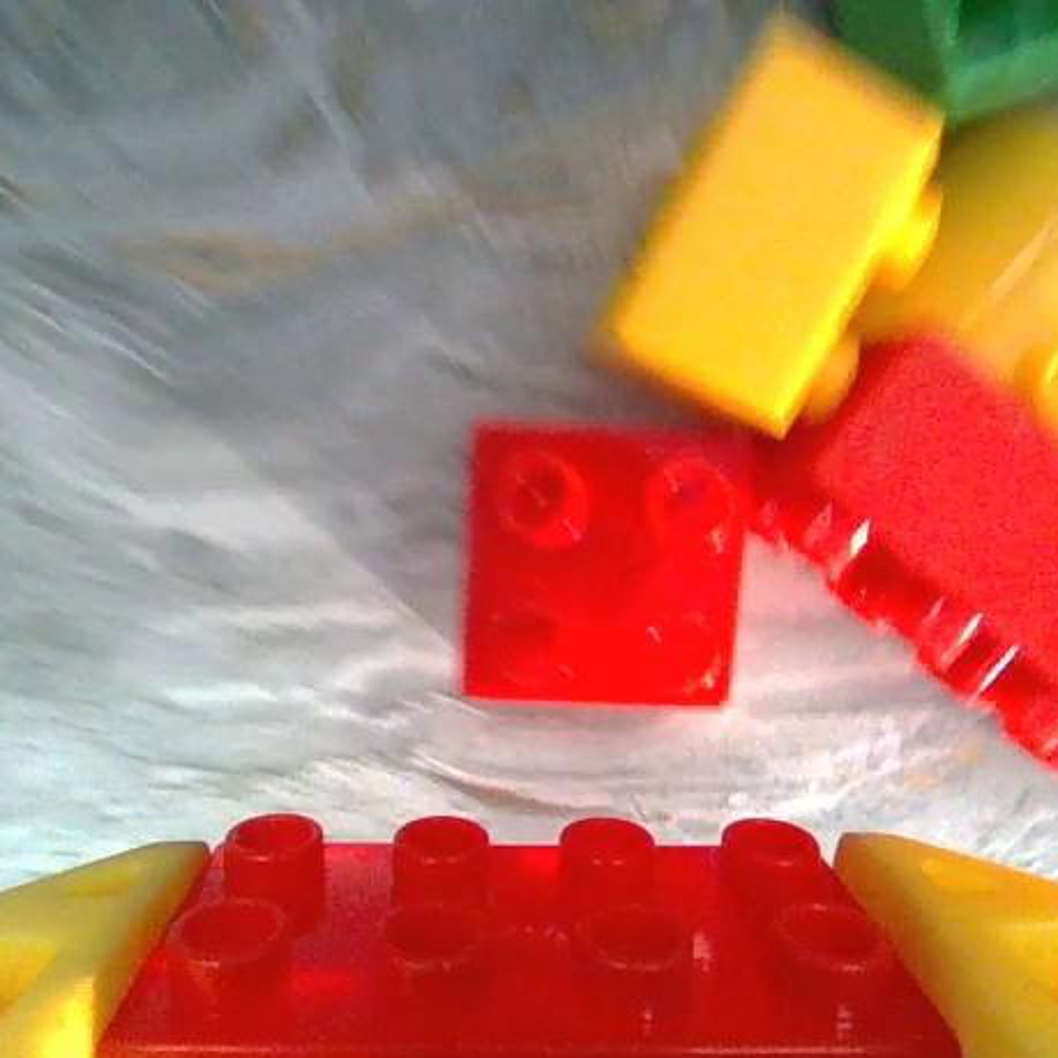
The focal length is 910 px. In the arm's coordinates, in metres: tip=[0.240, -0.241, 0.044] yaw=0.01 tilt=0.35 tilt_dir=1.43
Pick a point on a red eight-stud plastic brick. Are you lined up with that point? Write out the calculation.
Red eight-stud plastic brick: pixel (545, 1047)
Spot straight below the gripper: (521, 894)
Error right in the image ≈ 0.000 m
Error up in the image ≈ 0.005 m (measured in the arm's xy plane; from this camera angle, the point appears below the landing spot)
Image right, in the arm's axes = (cos(yaw), sin(yaw)) = (cos(0.01), sin(0.01)) = (1.000, 0.010)
Image up, in the arm's axes = (-sin(yaw), cos(yaw)) = (-0.010, 1.000)
Move = error right × image right + error up × image up = 0.000 × (1.000, 0.010) + 0.005 × (-0.010, 1.000) = (0.000, 0.005) m
Goal = tip + move = (0.240, -0.241) + (0.000, 0.005) = (0.240, -0.236) m
Distance to move = √(0.000² + 0.005²) = 0.005 m
Lined up (within 0.02 m)? 0.005 < 0.02, so yes
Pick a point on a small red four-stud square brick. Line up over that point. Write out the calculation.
Small red four-stud square brick: pixel (600, 565)
Spot straight below the gripper: (521, 894)
Error right in the image ≈ 0.009 m
Error up in the image ≈ 0.033 m
Image right, in the arm's axes = (cos(yaw), sin(yaw)) = (cos(0.01), sin(0.01)) = (1.000, 0.010)
Image up, in the arm's axes = (-sin(yaw), cos(yaw)) = (-0.010, 1.000)
Move = error right × image right + error up × image up = 0.009 × (1.000, 0.010) + 0.033 × (-0.010, 1.000) = (0.009, 0.033) m
Goal = tip + move = (0.240, -0.241) + (0.009, 0.033) = (0.249, -0.208) m
Distance to move = √(0.009² + 0.033²) = 0.034 m
Already lined up (within 0.02 m)? 0.034 ≥ 0.02, so no
